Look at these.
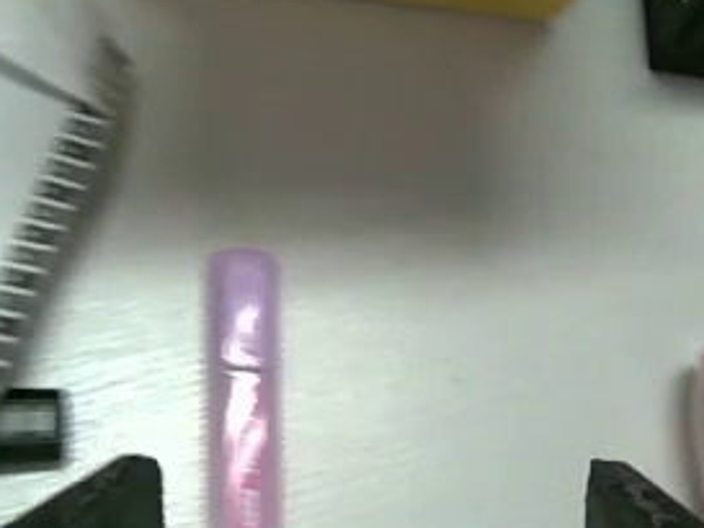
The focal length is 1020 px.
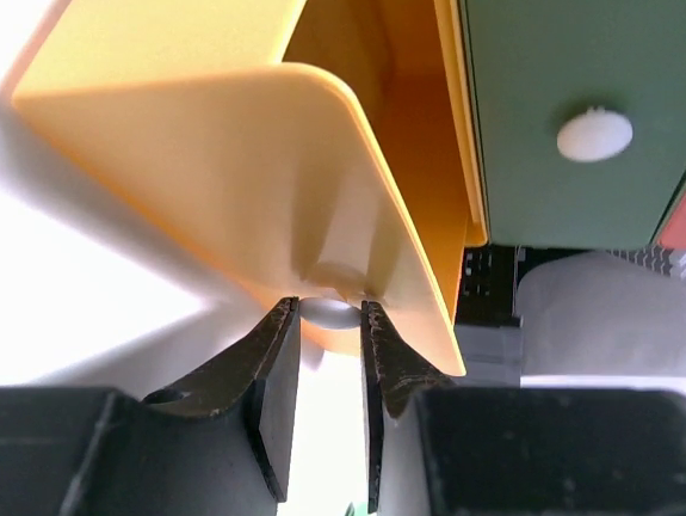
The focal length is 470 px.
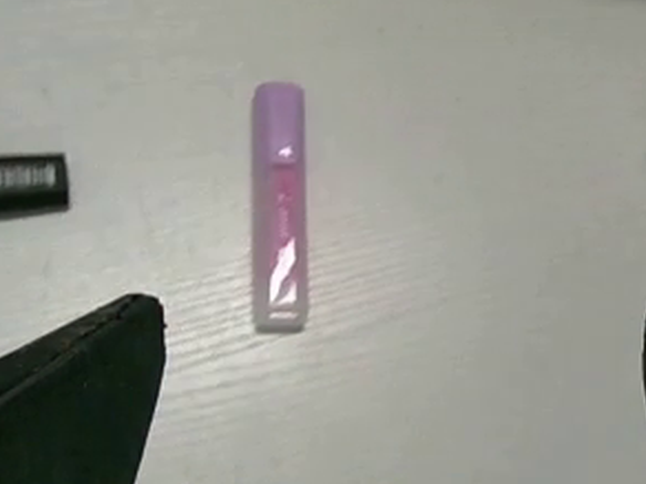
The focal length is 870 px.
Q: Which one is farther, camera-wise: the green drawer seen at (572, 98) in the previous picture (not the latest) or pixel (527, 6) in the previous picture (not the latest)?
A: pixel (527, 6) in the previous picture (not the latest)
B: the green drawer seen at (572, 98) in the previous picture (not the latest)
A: B
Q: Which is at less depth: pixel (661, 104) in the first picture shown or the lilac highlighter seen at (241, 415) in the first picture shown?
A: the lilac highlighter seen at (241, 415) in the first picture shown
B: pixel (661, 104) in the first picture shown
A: A
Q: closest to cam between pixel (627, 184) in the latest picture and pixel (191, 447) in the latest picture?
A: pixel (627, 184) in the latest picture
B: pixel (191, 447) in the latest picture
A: B
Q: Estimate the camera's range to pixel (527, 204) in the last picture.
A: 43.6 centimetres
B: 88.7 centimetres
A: A
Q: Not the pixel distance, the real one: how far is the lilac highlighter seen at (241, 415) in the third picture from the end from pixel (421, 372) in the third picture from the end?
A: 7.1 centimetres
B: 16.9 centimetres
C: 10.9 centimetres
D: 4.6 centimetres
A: A
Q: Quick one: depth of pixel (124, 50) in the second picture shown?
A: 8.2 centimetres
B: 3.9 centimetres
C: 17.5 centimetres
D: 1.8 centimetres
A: A
